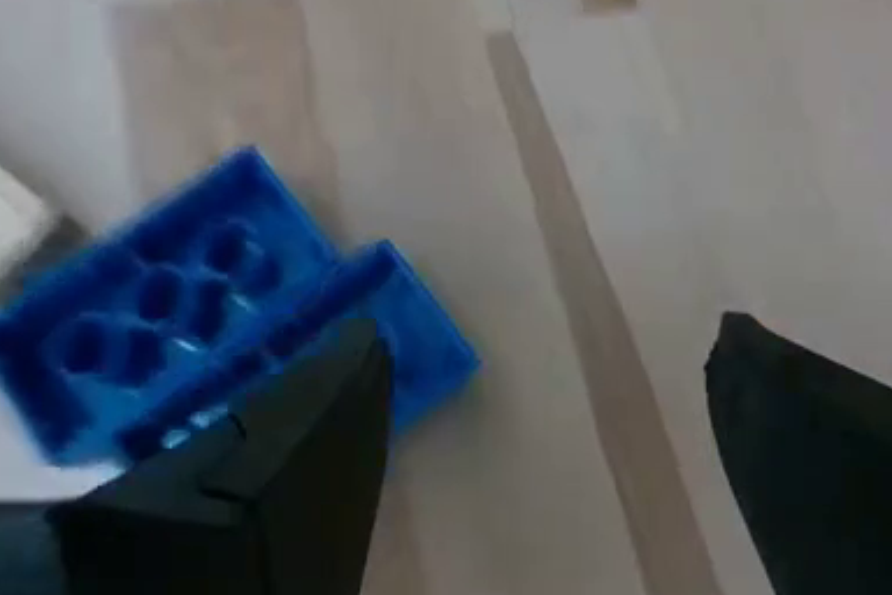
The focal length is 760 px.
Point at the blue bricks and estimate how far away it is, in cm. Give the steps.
Position in the image: (193, 296)
Edges: (48, 458), (392, 246)
Apparent size = sqrt((392 - 48)**2 + (458 - 246)**2) = 404 px
True size ~ 7.1 cm
Depth = focal length * true size / apparent size = 760 * 7.1 / 404 = 13.4 cm
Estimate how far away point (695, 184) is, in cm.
18.6
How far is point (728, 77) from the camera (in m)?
0.196
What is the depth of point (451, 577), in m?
0.153
